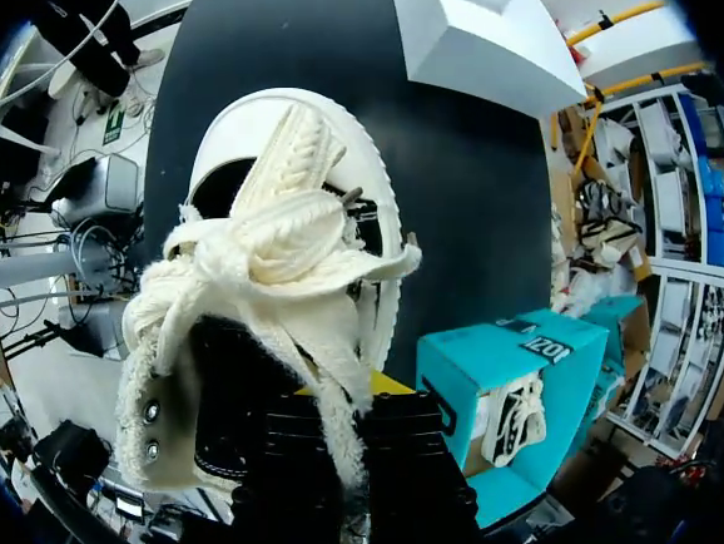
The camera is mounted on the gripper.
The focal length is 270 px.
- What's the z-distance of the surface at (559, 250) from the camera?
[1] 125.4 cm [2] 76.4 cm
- 1
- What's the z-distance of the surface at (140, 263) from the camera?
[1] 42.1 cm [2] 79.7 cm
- 2
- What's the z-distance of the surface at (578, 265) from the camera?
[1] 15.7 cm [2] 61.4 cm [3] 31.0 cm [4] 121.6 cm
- 4
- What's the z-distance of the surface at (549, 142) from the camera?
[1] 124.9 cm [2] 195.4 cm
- 1
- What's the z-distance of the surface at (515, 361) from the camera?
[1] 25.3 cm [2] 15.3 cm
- 1
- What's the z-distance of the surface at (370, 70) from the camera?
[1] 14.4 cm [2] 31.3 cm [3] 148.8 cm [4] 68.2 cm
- 2
